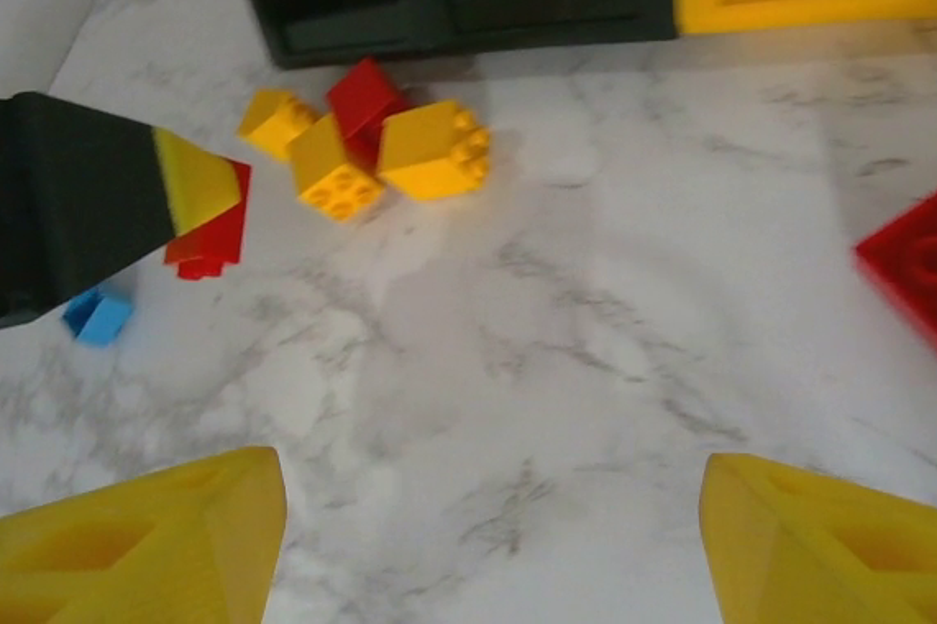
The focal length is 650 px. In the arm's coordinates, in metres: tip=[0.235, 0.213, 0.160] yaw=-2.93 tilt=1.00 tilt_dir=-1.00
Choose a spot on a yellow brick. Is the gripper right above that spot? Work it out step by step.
Yellow brick: pixel (333, 184)
Going straight down, the gripper lands at: (715, 528)
Offset right in the picture ≈ -0.154 m
Offset up in the picture ≈ 0.158 m
Picture right, in the arm's axes = (cos(yaw), sin(yaw)) = (cos(-2.93), sin(-2.93)) = (-0.978, -0.210)
Picture up, in the arm's axes = (-sin(yaw), cos(yaw)) = (0.210, -0.978)
Move = offset right × picture right + offset up × picture up = -0.154 × (-0.978, -0.210) + 0.158 × (0.210, -0.978) = (0.184, -0.122) m
Goal = tip + move = (0.235, 0.213) + (0.184, -0.122) = (0.419, 0.091) m
Distance to move = √(0.184² + (-0.122)²) = 0.221 m
Lined up (within 0.02 m)? 0.221 ≥ 0.02, so no
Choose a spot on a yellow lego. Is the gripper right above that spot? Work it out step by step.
Yellow lego: pixel (435, 143)
Going straight down, the gripper lands at: (715, 528)
Offset right in the picture ≈ -0.090 m
Offset up in the picture ≈ 0.157 m
Picture right, in the arm's axes = (cos(yaw), sin(yaw)) = (cos(-2.93), sin(-2.93)) = (-0.978, -0.210)
Picture up, in the arm's axes = (-sin(yaw), cos(yaw)) = (0.210, -0.978)
Move = offset right × picture right + offset up × picture up = -0.090 × (-0.978, -0.210) + 0.157 × (0.210, -0.978) = (0.121, -0.135) m
Goal = tip + move = (0.235, 0.213) + (0.121, -0.135) = (0.356, 0.078) m
Distance to move = √(0.121² + (-0.135)²) = 0.181 m
Lined up (within 0.02 m)? 0.181 ≥ 0.02, so no
